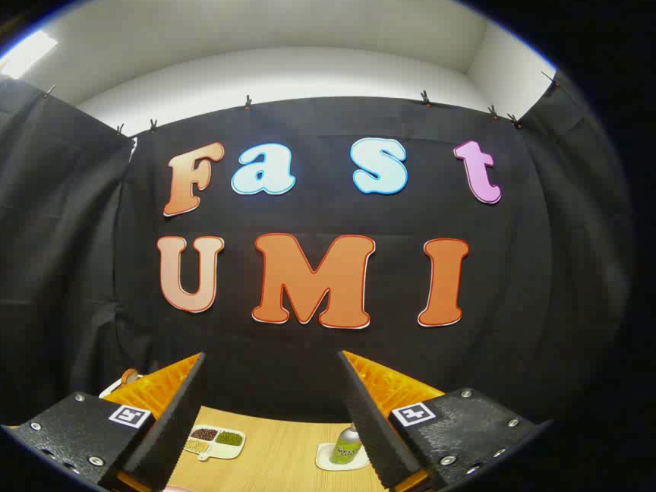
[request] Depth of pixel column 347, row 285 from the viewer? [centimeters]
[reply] about 71.3 centimeters
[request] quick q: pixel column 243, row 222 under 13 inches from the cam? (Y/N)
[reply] N
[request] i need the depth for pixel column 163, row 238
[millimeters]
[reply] about 796 millimeters
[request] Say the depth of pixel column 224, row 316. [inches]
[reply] about 28.9 inches
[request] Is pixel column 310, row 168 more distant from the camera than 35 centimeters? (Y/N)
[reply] Y
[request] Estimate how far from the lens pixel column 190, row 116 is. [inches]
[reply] about 35.1 inches
